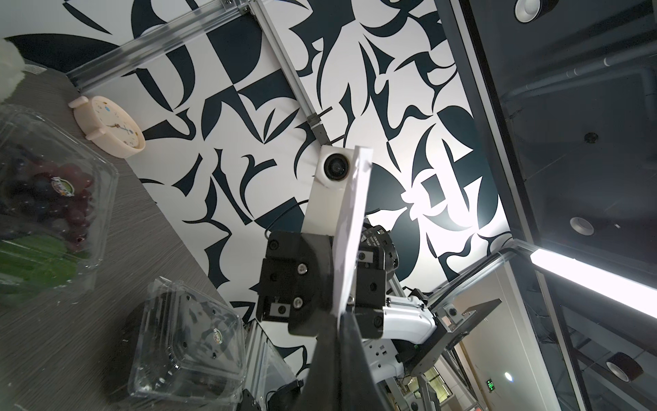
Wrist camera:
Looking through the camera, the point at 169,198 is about 24.8 inches away.
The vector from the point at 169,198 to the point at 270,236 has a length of 24.5 inches.
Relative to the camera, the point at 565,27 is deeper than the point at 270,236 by 66.8 inches.
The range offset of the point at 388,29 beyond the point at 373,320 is 19.7 inches.
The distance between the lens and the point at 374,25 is 26.3 inches.
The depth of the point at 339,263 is 3.6 inches.
